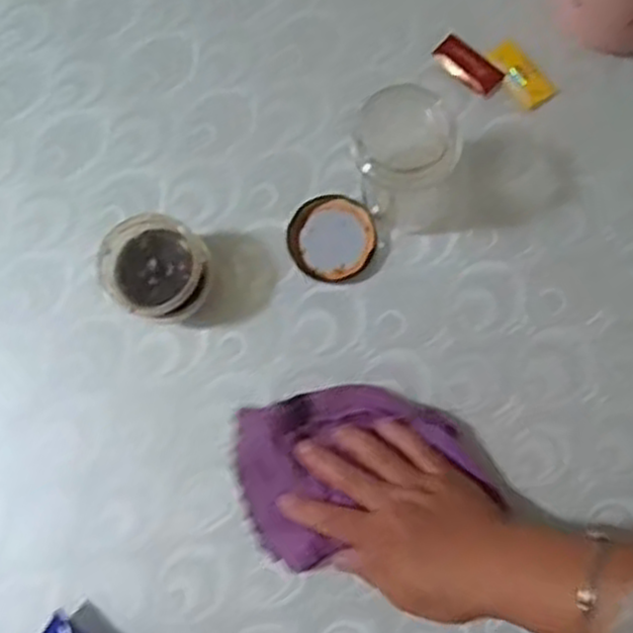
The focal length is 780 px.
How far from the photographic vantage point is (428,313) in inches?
22.32

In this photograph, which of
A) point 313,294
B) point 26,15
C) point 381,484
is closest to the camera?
point 381,484

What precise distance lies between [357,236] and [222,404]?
0.512 ft

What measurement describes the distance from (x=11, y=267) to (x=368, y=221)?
273 millimetres

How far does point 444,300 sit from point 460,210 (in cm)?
6.9

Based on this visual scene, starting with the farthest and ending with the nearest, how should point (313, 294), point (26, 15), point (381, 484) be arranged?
1. point (26, 15)
2. point (313, 294)
3. point (381, 484)

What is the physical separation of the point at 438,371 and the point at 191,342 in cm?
18.0

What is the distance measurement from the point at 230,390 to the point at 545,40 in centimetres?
36.1

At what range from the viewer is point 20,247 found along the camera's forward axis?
0.61 metres

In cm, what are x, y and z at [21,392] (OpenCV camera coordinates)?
(-21.5, 5.6, 59.5)

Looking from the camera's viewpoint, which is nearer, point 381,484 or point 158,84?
point 381,484

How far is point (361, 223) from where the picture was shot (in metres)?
0.57

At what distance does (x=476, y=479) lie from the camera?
516 millimetres

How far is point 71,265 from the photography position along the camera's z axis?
0.61m

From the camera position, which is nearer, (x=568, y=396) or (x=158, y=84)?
(x=568, y=396)

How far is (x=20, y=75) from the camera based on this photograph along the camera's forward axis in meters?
0.64

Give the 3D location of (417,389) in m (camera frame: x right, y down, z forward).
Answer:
(0.073, 0.053, 0.562)

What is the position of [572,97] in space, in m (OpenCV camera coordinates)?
(0.198, -0.169, 0.589)

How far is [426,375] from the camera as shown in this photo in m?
0.56

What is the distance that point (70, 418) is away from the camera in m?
0.59

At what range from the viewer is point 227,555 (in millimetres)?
545

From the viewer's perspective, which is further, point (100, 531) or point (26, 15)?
point (26, 15)

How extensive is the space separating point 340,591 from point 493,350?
0.20 m
